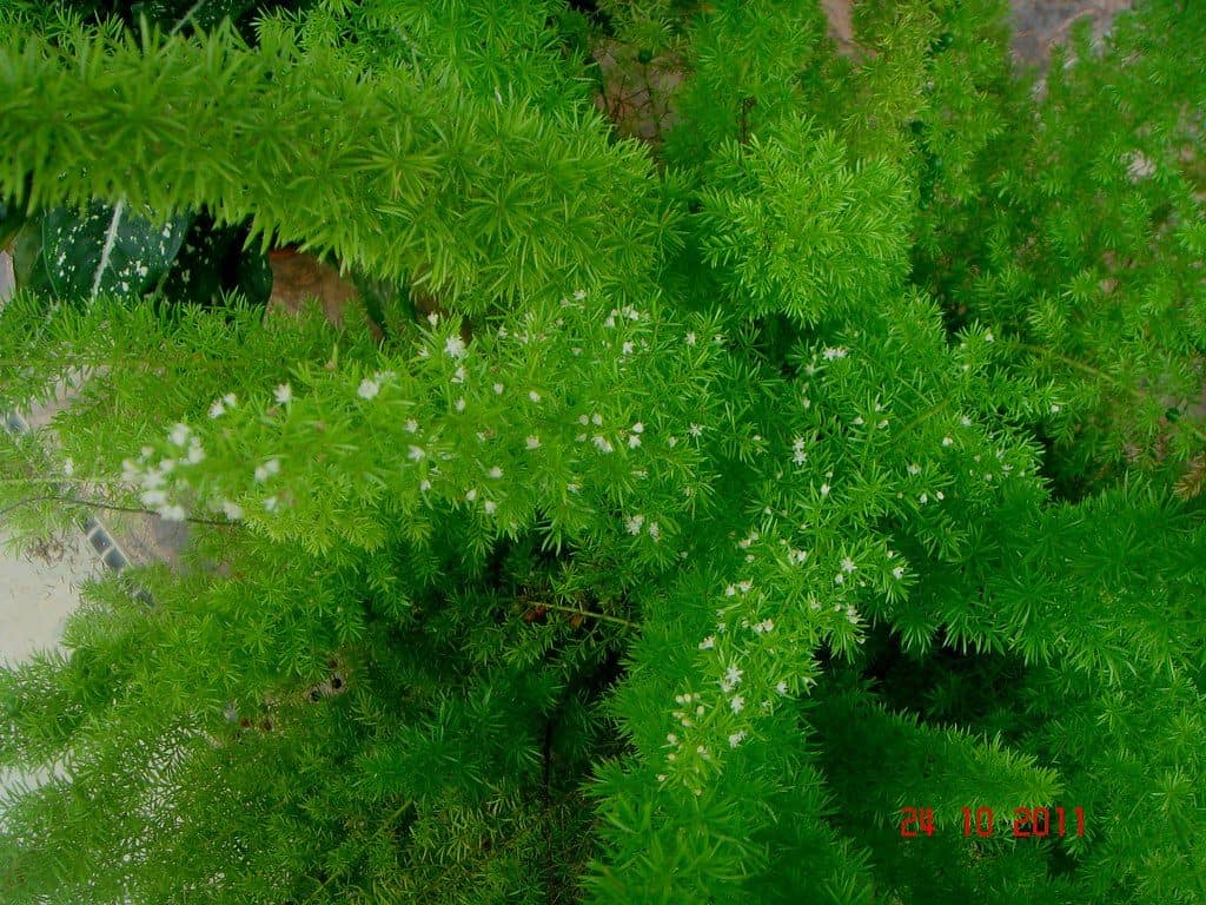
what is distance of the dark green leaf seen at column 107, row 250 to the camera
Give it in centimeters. 63.0 centimetres
